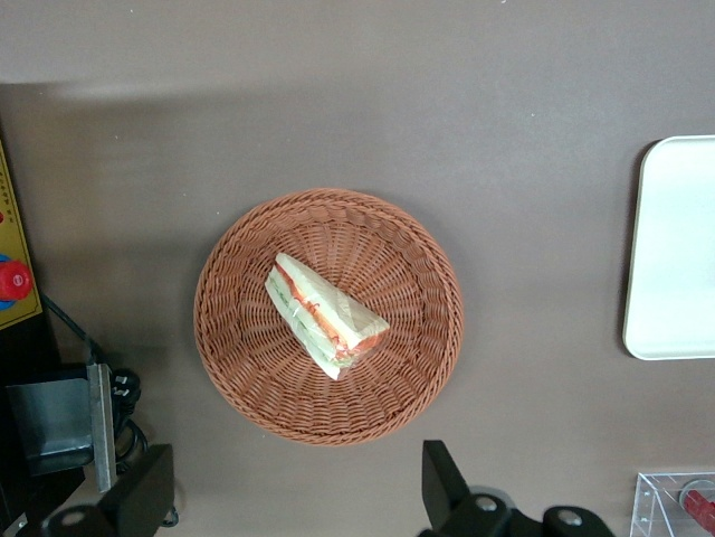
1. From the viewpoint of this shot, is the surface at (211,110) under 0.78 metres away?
yes
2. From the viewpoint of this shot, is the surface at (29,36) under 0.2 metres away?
no
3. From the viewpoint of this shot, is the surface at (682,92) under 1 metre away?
yes
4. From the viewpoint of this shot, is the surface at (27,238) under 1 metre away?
yes
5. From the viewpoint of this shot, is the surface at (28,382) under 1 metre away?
yes
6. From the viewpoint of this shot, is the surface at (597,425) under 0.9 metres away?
yes
